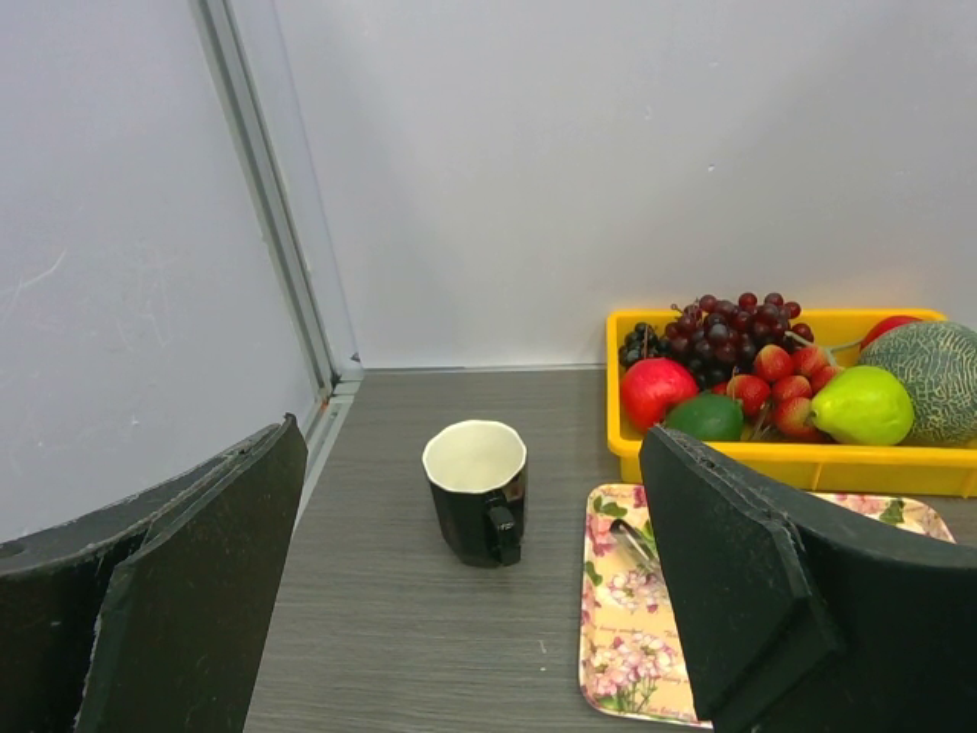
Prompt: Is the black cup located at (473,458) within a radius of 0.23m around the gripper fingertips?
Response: no

